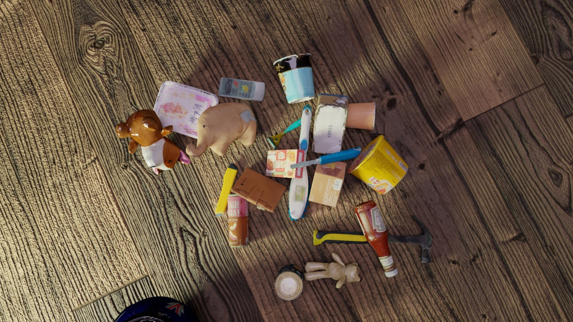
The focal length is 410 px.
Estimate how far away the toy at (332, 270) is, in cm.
112.0
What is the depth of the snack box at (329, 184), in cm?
110.9
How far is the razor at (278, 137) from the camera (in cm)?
117.6
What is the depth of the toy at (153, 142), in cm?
113.5
